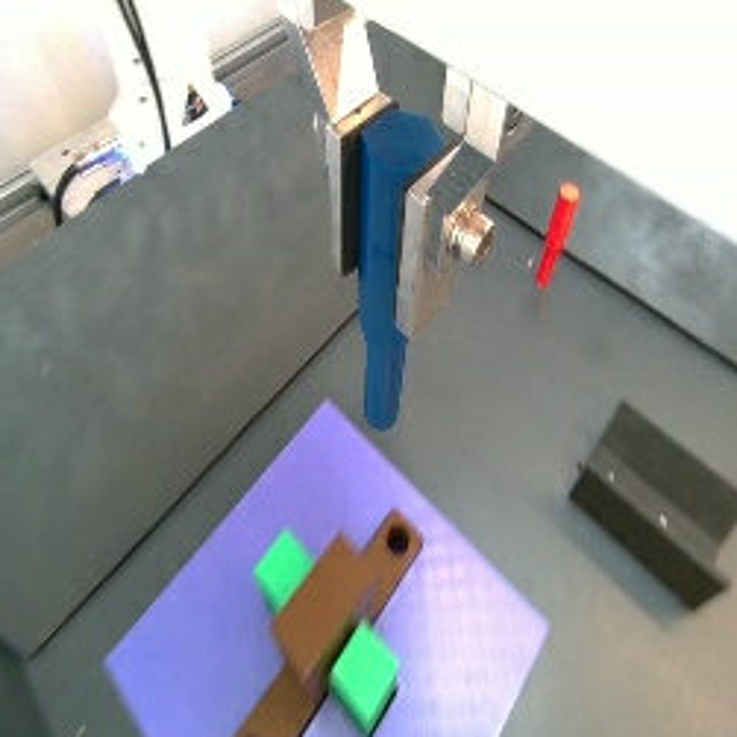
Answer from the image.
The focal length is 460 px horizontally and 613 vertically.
Prompt: Compute the depth of the point at (183, 171) in camera coordinates. In metres, please. Reply in plain English.
Response: The point at (183, 171) sits 0.430 m from the camera.

Prompt: how far away is the point at (600, 659) from the point at (183, 171)
In metres, please. Reply in plain English.
Response: A straight line from the point at (183, 171) to the point at (600, 659) would be 0.489 m long.

Prompt: What is the direct line distance between the point at (459, 494) and the point at (142, 544) in metres? Reply in plain English.
Response: Measured in 3D, the distance from the point at (459, 494) to the point at (142, 544) is 0.300 m.

Prompt: How far away does the point at (459, 494) sit from the point where this was shot in metres? Reply in plain English.
Response: In this image, the depth of the point at (459, 494) is roughly 0.446 m.

Prompt: Given 0.21 m, is the point at (717, 644) nearer the camera than that? (yes/no)
Response: No.

